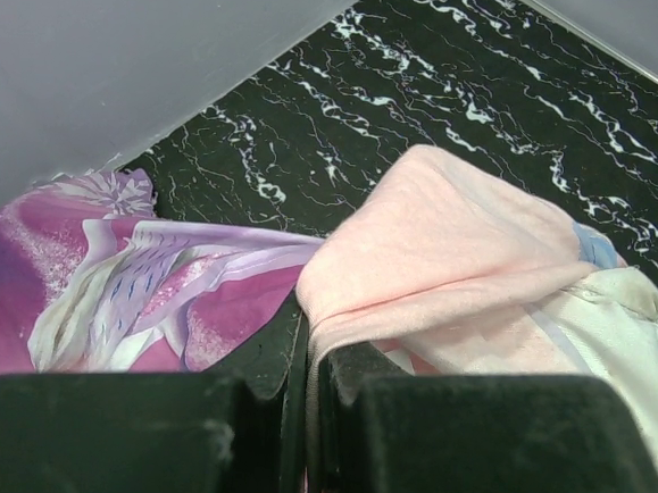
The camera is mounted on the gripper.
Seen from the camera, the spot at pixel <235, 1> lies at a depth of 58.0 cm.
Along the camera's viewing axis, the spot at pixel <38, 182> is 56.4 cm out.
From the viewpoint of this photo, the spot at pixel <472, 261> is 15.1 cm away.
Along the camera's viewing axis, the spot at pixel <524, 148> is 61.9 cm out.
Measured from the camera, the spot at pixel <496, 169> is 60.6 cm away.
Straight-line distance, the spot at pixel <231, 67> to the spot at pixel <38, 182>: 30.8 cm.
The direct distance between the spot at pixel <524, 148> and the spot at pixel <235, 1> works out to 43.9 cm.
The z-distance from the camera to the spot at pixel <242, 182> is 60.4 cm.
